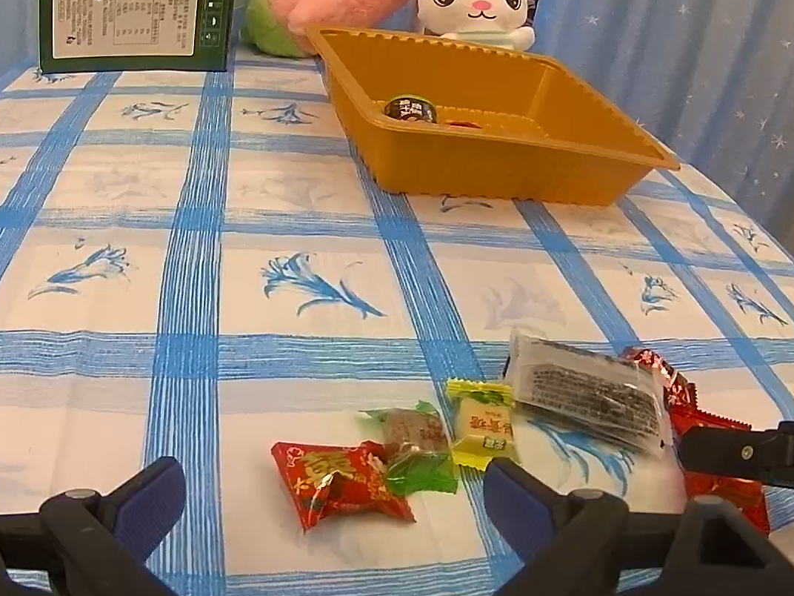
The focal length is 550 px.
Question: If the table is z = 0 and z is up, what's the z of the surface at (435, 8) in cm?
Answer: 9.4 centimeters

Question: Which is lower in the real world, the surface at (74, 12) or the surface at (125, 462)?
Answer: The surface at (125, 462)

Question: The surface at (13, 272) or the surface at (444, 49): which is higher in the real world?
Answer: The surface at (444, 49)

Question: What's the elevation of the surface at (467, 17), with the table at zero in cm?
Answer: 9.4 centimeters

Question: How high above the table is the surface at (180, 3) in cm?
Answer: 7.3 centimeters

